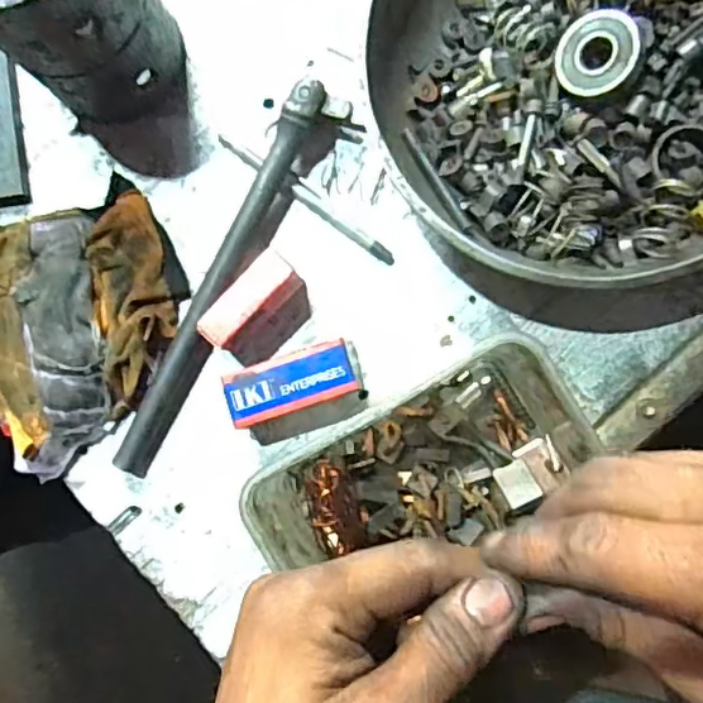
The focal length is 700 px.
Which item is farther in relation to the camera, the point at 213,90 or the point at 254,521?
the point at 213,90

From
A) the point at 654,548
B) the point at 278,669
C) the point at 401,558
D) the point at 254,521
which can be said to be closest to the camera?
the point at 654,548

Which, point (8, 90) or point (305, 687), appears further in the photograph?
point (8, 90)

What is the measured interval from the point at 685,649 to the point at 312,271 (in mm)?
300

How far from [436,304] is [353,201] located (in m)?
0.081

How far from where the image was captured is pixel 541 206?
402 millimetres

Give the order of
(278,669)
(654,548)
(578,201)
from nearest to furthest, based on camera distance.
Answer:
(654,548) < (278,669) < (578,201)

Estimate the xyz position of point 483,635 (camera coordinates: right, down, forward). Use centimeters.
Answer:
(4.2, 9.1, 22.2)

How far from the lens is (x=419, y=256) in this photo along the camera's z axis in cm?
43.0

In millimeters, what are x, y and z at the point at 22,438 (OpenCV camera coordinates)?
(-201, 53, 432)

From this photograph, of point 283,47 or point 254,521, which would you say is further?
point 283,47

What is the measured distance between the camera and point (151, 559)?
0.434 metres

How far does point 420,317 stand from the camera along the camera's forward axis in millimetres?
430

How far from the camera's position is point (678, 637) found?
0.659 ft

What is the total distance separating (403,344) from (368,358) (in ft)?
0.076

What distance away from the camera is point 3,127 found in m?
0.457

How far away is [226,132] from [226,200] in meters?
0.044

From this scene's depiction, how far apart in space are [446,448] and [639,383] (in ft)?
0.399

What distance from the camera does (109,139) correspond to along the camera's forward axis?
0.454 m

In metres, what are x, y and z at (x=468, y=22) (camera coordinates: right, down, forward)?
(0.071, -0.199, 0.427)

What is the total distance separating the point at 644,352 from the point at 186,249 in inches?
11.29

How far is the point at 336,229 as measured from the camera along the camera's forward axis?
437 millimetres

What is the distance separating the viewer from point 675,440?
1.525 m
